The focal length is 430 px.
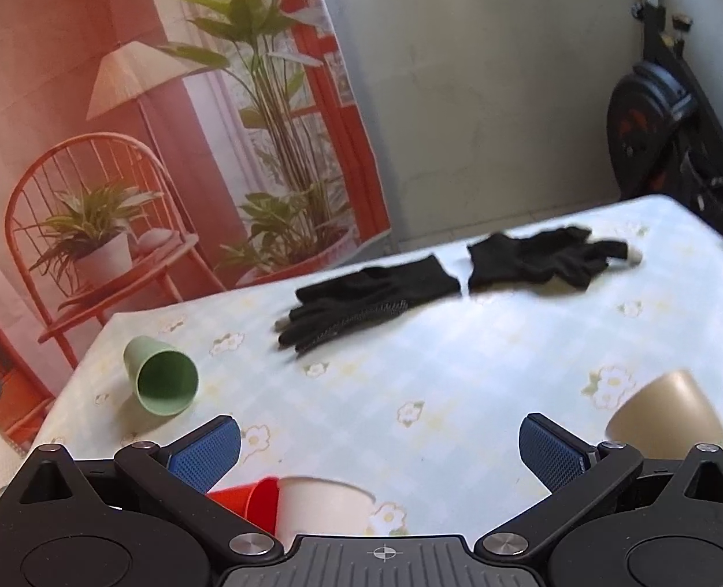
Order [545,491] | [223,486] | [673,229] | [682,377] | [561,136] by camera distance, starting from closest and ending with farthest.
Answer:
[682,377] < [545,491] < [223,486] < [673,229] < [561,136]

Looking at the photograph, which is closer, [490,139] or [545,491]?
[545,491]

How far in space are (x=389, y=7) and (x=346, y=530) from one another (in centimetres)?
131.6

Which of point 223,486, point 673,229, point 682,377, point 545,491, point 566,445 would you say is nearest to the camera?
point 566,445

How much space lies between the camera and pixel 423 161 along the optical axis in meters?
1.365

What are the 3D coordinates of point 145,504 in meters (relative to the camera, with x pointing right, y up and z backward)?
(-0.043, -0.040, -0.070)

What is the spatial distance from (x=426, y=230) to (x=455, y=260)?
1.040 meters

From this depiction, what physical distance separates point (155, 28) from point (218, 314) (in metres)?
0.664

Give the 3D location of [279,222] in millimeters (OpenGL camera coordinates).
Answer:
(-204, 176, -1056)

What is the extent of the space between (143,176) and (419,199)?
0.902 metres

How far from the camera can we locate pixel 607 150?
1288 millimetres

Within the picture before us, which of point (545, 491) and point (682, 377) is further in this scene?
point (545, 491)

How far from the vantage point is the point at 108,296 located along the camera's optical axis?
0.880m

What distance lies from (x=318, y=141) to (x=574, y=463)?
103.3 cm

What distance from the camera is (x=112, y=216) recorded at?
82.7 cm

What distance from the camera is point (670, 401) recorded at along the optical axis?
7.64 inches

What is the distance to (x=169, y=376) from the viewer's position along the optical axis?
0.423m

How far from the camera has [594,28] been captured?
3.470ft

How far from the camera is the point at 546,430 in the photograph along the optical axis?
0.108m

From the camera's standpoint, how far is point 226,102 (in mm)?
872

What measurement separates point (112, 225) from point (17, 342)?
14.47 inches

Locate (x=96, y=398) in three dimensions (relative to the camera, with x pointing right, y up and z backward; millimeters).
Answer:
(-350, -133, -480)

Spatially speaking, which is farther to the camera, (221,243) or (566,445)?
(221,243)
